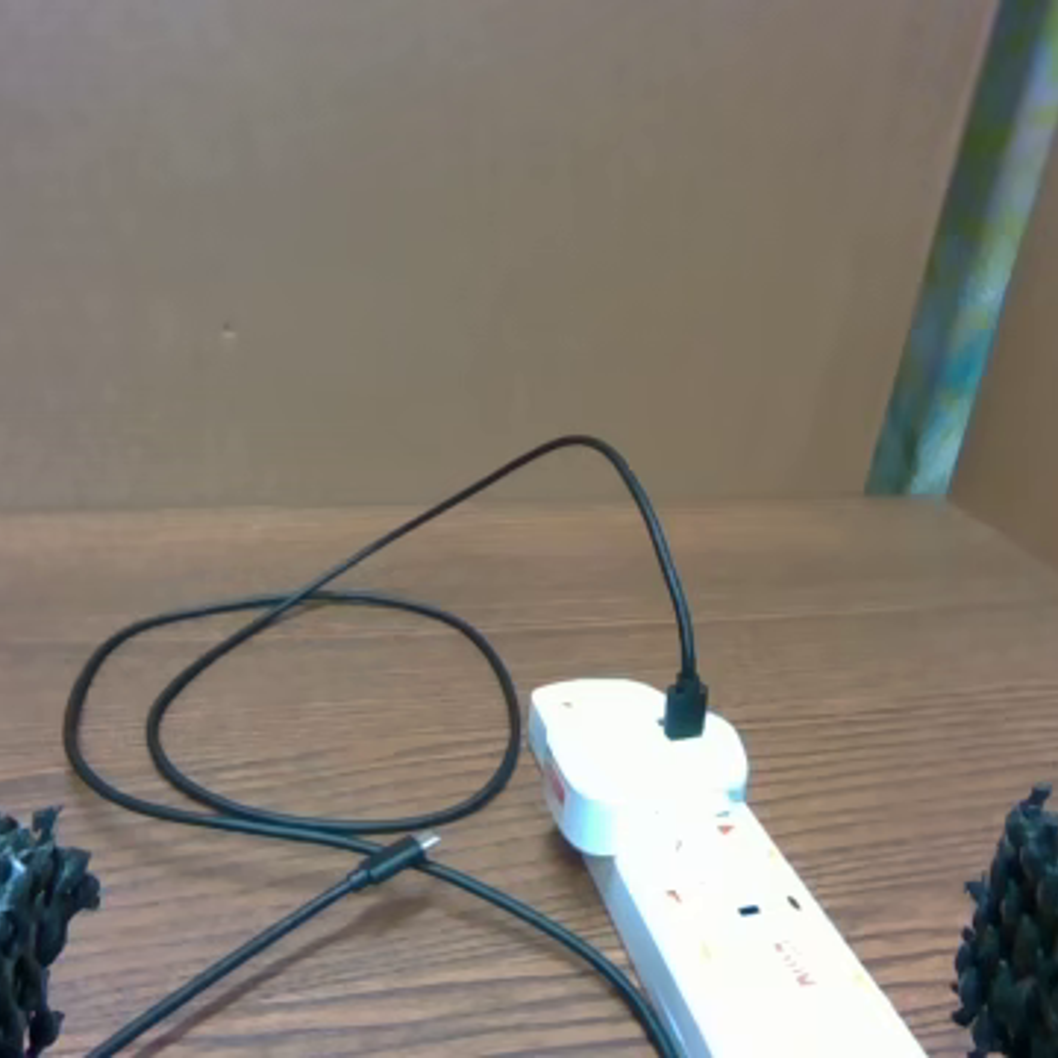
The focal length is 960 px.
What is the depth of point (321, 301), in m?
0.570
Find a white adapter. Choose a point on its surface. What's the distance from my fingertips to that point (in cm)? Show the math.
Where the fingertips would meet: pixel (524, 875), depth ≈ 9.5 cm
White adapter: pixel (759, 985), depth ≈ 27.9 cm
Ahead = object depth - fingertip depth = 27.9 - 9.5 = 18.4 cm
Right of the fingertips ≈ 6.9 cm
Down from the fingertips ≈ 10.1 cm
Distance = √(ahead² + right² + down²) = √(18.4² + 6.9² + 10.1²) = 22.1 cm
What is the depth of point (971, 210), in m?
0.648
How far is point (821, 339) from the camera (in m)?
0.660
